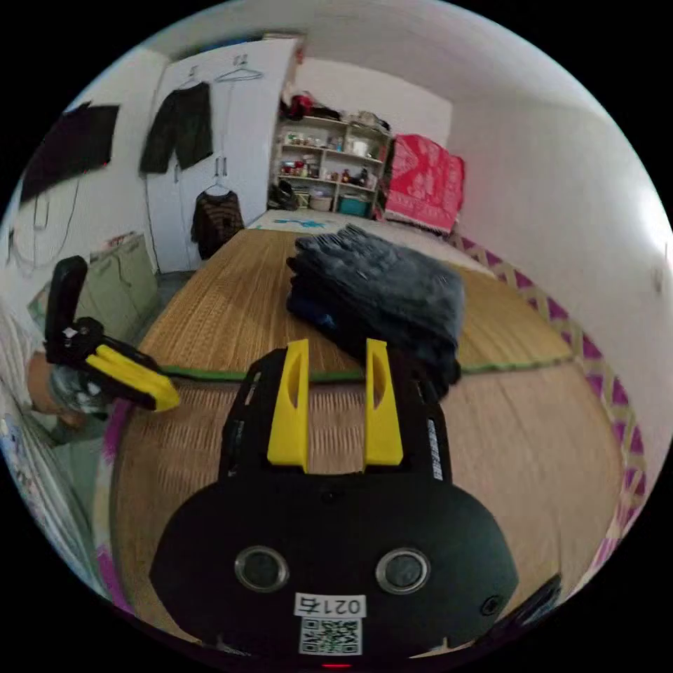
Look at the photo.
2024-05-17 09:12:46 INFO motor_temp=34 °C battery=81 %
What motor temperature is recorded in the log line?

34 °C

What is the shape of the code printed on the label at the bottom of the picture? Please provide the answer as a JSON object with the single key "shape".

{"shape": "square"}

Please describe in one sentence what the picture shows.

A fisheye view shows a black gripper with yellow fingers facing a stack of dark folded clothing on a woven mat, with a person's hand and another gripper at the left and wardrobes and shelves in the background.

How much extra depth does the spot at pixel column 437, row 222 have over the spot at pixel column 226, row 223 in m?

~0.31 metres

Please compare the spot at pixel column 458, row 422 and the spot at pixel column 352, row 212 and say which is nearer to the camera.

the spot at pixel column 458, row 422

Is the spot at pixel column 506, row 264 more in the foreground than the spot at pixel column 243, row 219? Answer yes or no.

yes

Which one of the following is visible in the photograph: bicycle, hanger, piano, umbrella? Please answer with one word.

Hanger

